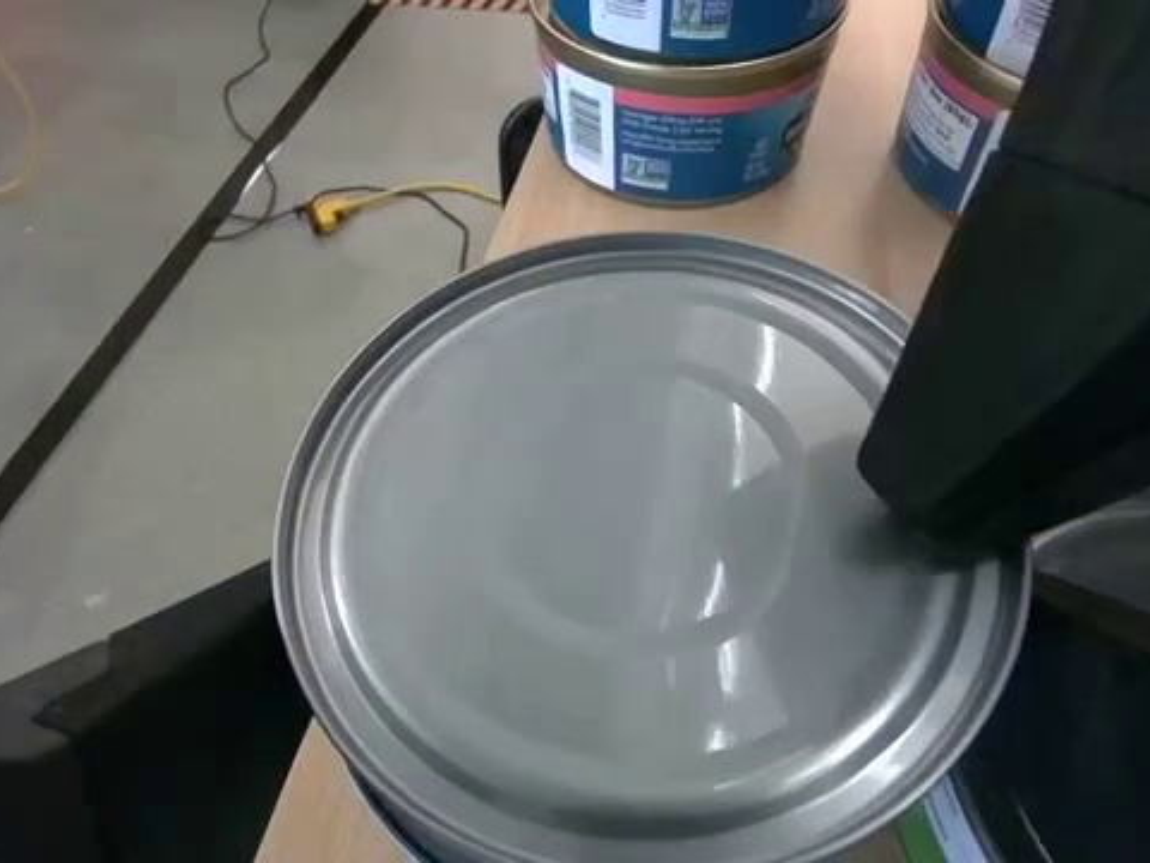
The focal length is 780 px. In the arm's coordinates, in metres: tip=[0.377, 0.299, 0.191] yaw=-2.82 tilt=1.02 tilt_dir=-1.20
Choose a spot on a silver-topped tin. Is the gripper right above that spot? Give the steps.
Silver-topped tin: at (631, 552)
Going straight down, the gripper lands at: (639, 576)
Gap right in the image ≈ -0.002 m
Gap up in the image ≈ -0.011 m (as if seen from straight overhead; perspective puts the point's pixel above the landing spot)
Image right, in the arm's axes = (cos(yaw), sin(yaw)) = (cos(-2.82), sin(-2.82)) = (-0.949, -0.316)
Image up, in the arm's axes = (-sin(yaw), cos(yaw)) = (0.316, -0.949)
Move = gap right · image right + gap up · image up = -0.002 · (-0.949, -0.316) + (-0.011) · (0.316, -0.949) = (-0.002, 0.011) m
Target = tip + move = (0.377, 0.299) + (-0.002, 0.011) = (0.375, 0.310) m
Length of the move = √((-0.002)² + 0.011²) = 0.011 m
Lined up (within 0.02 m)? 0.011 < 0.02, so yes
